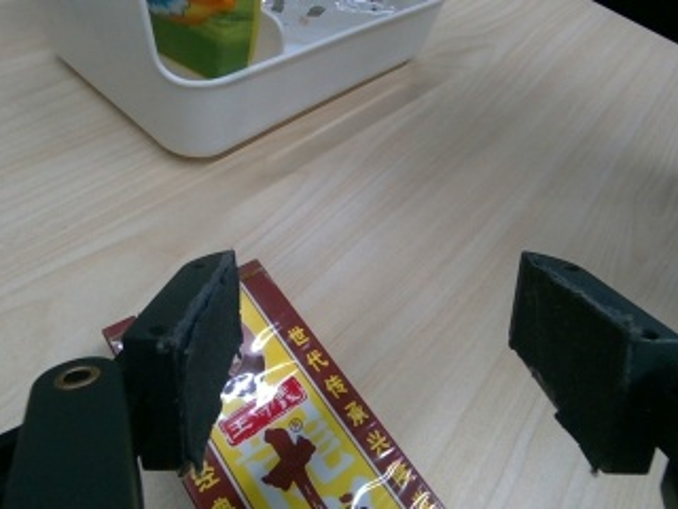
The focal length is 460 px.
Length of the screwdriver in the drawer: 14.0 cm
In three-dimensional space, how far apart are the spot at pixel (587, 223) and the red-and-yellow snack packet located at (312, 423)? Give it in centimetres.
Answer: 21.1 centimetres
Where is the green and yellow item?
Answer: In the white bin.
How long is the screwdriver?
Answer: The screwdriver is 14.0 cm long.
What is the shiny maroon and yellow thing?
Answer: It's a package with Chinese writing on it.
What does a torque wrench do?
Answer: It tightens a bolt or nut to a set torque.
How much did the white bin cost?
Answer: Can't tell from the photo.
